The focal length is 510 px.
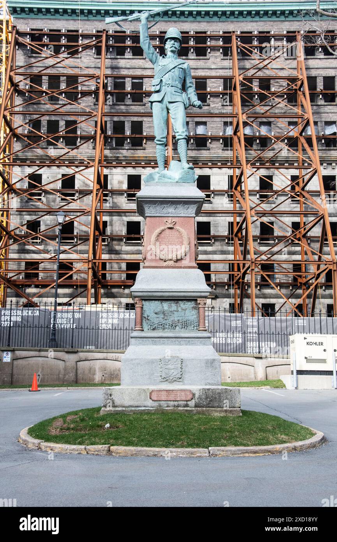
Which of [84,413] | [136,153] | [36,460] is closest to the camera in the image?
[36,460]

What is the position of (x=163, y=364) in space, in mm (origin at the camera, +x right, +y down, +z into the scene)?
(-95, 1753, 9508)

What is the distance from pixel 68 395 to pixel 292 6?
131 feet

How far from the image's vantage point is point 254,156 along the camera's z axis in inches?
1631

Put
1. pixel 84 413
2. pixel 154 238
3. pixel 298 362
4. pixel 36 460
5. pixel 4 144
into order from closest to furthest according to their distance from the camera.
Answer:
pixel 36 460
pixel 84 413
pixel 154 238
pixel 298 362
pixel 4 144

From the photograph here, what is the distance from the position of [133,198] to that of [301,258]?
14303mm

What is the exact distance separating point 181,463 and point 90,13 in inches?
1766

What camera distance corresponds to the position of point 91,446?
730 centimetres

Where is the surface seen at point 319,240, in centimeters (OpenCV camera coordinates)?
(1234, -247, 4159)

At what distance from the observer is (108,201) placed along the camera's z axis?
1649 inches

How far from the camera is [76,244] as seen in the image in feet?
130

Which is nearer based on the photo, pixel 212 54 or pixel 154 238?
pixel 154 238

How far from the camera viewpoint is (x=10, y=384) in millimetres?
22000

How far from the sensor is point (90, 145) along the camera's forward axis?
42688 millimetres

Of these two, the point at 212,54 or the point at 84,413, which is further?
the point at 212,54

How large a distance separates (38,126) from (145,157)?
33.2ft

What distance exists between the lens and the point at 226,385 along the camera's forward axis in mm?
19016

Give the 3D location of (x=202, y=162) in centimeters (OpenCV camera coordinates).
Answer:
(281, -911, 4266)

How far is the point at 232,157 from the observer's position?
136 feet

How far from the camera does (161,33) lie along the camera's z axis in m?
43.2

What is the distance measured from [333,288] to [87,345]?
1687 centimetres

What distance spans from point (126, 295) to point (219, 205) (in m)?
10.6
